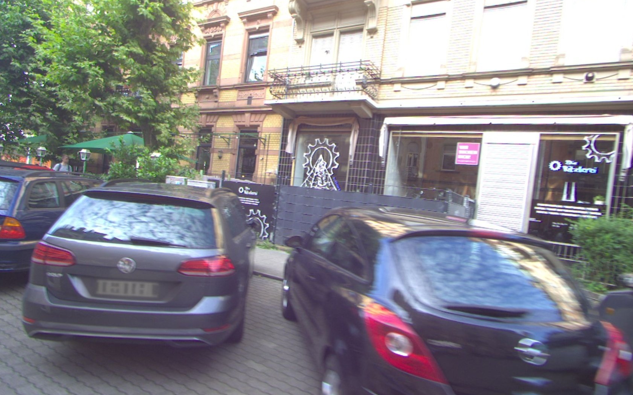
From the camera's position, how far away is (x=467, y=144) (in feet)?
35.3

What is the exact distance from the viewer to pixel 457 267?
3041 mm

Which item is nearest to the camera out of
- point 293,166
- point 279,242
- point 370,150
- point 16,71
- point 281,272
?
point 281,272

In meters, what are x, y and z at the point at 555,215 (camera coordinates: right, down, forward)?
(6.03, 0.44, 9.43)

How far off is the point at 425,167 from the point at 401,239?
1426cm

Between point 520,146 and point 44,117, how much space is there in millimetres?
17560

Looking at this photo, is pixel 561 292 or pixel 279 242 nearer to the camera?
pixel 561 292

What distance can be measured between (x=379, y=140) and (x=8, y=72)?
14.6 metres

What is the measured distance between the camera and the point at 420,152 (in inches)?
581

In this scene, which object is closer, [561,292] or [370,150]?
[561,292]

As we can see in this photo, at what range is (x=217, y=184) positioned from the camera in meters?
10.3

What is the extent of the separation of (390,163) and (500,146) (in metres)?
3.14

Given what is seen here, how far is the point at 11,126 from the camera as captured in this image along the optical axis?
18.6m

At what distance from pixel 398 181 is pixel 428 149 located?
3.86 metres

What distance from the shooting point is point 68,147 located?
1559cm

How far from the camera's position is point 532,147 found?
9784 millimetres

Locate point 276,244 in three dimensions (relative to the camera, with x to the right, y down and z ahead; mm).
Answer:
(-1035, 1178, 9593)

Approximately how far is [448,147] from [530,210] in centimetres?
696

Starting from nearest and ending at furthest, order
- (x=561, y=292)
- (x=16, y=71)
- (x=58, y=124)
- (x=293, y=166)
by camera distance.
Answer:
(x=561, y=292), (x=293, y=166), (x=16, y=71), (x=58, y=124)

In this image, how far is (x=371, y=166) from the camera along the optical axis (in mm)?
11897

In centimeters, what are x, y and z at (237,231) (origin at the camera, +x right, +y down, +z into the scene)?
(-80, 33, 373)

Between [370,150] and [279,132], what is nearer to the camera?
[370,150]

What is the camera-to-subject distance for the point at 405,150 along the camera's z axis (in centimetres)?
1301
